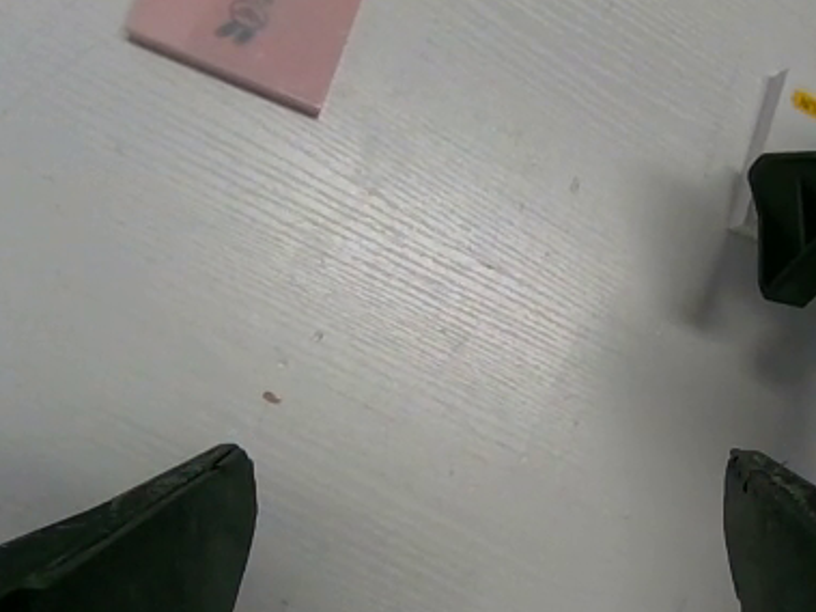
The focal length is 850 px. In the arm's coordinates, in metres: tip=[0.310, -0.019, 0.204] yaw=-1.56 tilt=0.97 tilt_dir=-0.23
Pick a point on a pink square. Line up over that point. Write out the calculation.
Pink square: at (227, 3)
Where the gripper would land: (341, 432)
Error right in the image ≈ -0.046 m
Error up in the image ≈ 0.162 m
Image right, in the arm's axes = (cos(yaw), sin(yaw)) = (cos(-1.56), sin(-1.56)) = (0.011, -1.000)
Image up, in the arm's axes = (-sin(yaw), cos(yaw)) = (1.000, 0.011)
Move = error right · image right + error up · image up = -0.046 · (0.011, -1.000) + 0.162 · (1.000, 0.011) = (0.161, 0.048) m
New position = tip + move = (0.310, -0.019) + (0.161, 0.048) = (0.471, 0.029) m
Length of the move = √(0.161² + 0.048²) = 0.168 m
Already lined up (within 0.02 m)? 0.168 ≥ 0.02, so no
